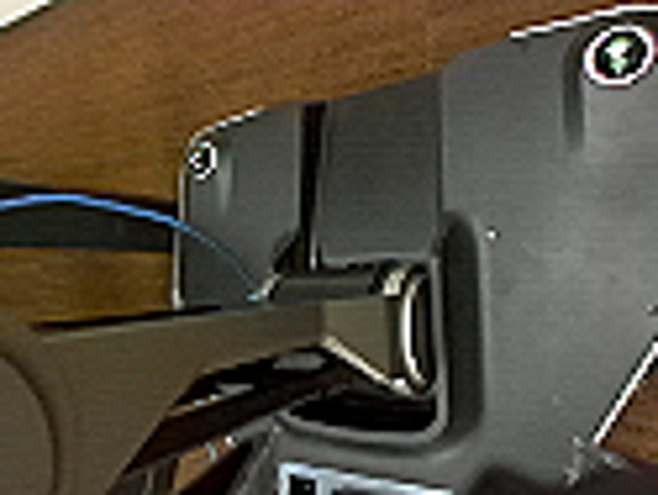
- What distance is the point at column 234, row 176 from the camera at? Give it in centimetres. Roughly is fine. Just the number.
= 68
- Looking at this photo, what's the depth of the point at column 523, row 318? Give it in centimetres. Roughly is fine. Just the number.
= 43
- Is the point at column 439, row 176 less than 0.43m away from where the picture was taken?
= No
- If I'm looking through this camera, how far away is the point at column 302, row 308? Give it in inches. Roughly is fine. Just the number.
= 13
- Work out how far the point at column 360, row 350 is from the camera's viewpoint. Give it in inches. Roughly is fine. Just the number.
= 15
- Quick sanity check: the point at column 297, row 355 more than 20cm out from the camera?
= Yes
